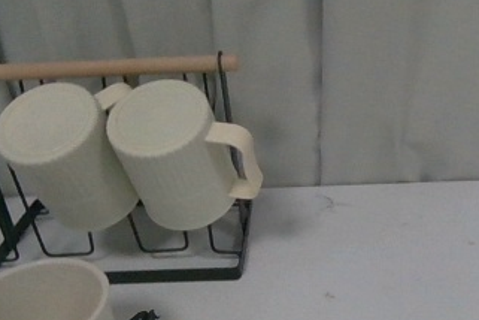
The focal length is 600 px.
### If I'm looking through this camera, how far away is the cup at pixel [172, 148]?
40.8 centimetres

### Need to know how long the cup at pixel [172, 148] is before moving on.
11.7 centimetres

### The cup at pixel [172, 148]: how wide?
8.2 centimetres

